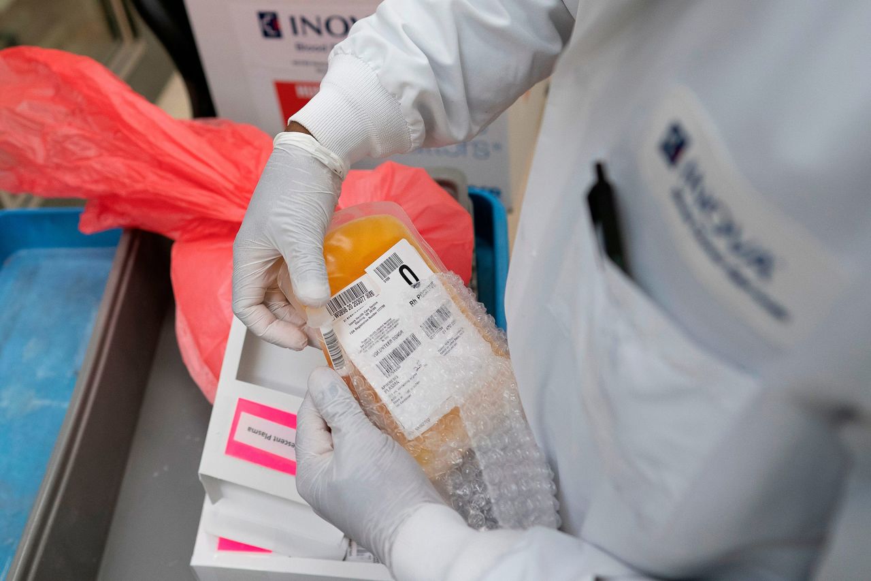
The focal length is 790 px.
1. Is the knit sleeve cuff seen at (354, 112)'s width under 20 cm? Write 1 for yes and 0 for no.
1
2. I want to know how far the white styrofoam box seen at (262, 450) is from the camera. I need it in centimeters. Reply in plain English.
The range from the camera to the white styrofoam box seen at (262, 450) is 59.3 cm.
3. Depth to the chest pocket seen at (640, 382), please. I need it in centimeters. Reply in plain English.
The range from the camera to the chest pocket seen at (640, 382) is 37.5 cm.
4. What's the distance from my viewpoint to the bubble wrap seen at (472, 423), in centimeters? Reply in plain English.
From the viewpoint of this photo, the bubble wrap seen at (472, 423) is 54.2 cm away.
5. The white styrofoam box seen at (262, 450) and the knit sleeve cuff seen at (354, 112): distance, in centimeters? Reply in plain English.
As the crow flies, the white styrofoam box seen at (262, 450) to the knit sleeve cuff seen at (354, 112) is 25.9 cm.
